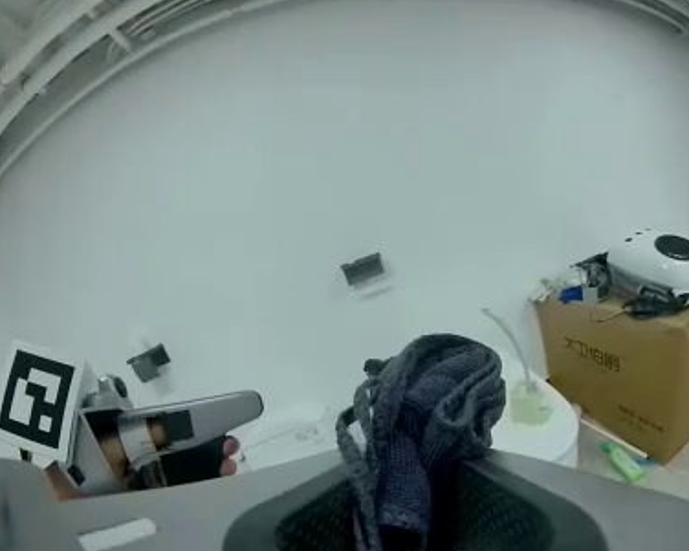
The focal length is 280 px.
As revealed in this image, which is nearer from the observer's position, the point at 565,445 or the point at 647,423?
the point at 565,445

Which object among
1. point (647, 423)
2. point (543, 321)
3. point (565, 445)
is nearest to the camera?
point (565, 445)

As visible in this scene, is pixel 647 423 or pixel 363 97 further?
pixel 363 97

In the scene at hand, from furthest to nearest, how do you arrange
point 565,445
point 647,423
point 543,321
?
1. point 543,321
2. point 647,423
3. point 565,445

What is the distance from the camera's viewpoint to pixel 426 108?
48.14 inches

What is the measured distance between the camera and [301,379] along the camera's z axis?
1.293 metres

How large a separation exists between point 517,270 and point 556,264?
262 millimetres

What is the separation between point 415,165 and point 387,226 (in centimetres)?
31.9

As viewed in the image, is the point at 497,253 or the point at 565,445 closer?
the point at 565,445

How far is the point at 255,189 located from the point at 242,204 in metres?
0.086

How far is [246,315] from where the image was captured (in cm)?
128.8

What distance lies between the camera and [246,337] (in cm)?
129.2

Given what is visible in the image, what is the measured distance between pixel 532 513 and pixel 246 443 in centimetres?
122.2

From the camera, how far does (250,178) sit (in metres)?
1.265

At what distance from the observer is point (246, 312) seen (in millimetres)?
1287

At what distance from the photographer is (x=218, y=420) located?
0.183 m

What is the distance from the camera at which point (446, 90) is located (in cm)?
121.5

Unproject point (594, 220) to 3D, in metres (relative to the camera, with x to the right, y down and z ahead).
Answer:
(1.437, -0.379, 1.201)

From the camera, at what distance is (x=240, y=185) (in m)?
1.267

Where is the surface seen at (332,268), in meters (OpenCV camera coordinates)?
(-0.054, -0.033, 1.269)

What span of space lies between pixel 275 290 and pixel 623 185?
2.165 m

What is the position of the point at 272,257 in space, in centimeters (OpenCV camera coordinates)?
(-32.4, -8.3, 127.4)

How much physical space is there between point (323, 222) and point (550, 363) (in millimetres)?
1432
